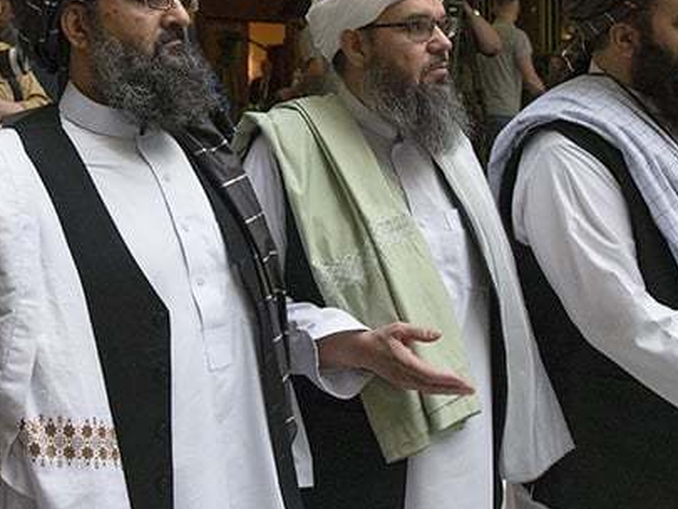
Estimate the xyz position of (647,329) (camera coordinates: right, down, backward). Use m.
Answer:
(0.49, 0.12, -2.11)

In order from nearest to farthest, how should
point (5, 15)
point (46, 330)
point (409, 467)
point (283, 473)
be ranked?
point (46, 330)
point (283, 473)
point (409, 467)
point (5, 15)

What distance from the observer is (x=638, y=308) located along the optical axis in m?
2.12

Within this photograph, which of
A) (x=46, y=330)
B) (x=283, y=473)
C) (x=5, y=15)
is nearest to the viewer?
(x=46, y=330)

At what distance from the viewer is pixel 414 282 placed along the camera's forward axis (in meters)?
2.13

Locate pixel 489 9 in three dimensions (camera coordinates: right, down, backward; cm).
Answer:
(189, -307, -1648)

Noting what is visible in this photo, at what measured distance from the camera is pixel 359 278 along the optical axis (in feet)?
7.03

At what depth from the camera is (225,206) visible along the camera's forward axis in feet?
6.09

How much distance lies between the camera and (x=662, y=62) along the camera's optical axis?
238 cm

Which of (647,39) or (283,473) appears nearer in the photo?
(283,473)

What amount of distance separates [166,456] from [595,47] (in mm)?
1271

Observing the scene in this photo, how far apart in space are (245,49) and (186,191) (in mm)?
13534

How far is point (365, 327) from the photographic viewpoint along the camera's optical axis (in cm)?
206

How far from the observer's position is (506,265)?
229 centimetres

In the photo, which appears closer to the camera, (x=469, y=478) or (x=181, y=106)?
(x=181, y=106)

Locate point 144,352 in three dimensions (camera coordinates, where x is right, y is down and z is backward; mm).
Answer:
(-246, 124, -1663)

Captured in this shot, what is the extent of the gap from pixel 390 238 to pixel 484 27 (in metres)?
4.63

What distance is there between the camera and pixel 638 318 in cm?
211

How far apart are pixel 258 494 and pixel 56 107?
61cm

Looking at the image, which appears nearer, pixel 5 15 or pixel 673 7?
pixel 673 7

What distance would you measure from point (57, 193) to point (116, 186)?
0.12 m

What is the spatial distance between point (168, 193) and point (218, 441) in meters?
0.35

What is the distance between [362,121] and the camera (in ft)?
7.80
